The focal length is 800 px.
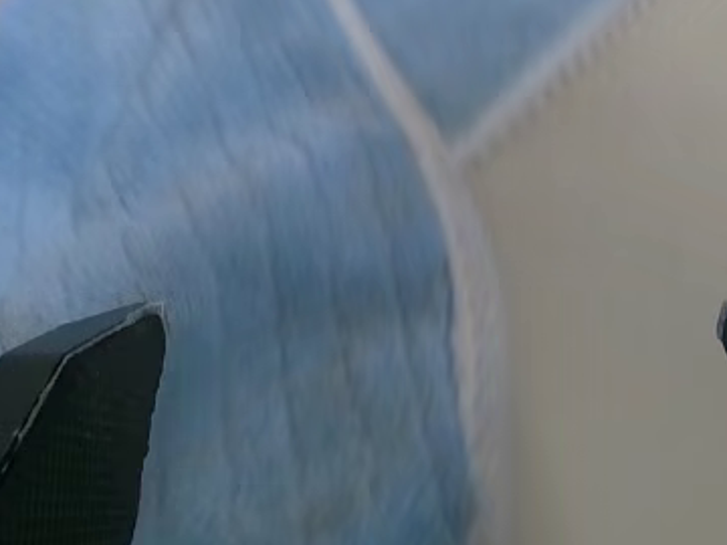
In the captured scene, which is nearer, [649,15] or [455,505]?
[455,505]

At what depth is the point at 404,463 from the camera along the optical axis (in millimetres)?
138

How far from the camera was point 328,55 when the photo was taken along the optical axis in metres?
0.198

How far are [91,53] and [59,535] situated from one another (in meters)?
0.172

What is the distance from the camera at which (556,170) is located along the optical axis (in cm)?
17.5

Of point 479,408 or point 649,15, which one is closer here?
point 479,408

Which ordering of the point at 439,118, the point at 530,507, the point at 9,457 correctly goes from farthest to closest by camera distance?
the point at 439,118 → the point at 530,507 → the point at 9,457

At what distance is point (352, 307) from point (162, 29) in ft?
0.363

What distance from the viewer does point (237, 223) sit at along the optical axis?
0.166 meters

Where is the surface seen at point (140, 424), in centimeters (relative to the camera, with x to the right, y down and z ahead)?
(-2.6, 1.8, 9.3)

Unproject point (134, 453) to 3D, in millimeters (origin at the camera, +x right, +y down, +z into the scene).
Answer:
(-26, 20, 90)

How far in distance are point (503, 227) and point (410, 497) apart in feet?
0.199

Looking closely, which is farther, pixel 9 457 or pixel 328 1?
pixel 328 1

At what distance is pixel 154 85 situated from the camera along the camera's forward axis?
0.201 metres

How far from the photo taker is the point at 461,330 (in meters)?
0.152

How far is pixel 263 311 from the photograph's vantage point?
0.153m

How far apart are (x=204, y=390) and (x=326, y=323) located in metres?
0.025

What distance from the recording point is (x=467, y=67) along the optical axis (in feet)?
0.633

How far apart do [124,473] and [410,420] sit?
0.065 metres

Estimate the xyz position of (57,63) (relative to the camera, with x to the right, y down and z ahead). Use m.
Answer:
(-0.082, -0.056, 0.211)

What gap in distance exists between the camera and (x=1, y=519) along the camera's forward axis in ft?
0.199

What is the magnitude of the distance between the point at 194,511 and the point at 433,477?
0.132ft

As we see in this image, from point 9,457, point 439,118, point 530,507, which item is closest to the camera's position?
point 9,457
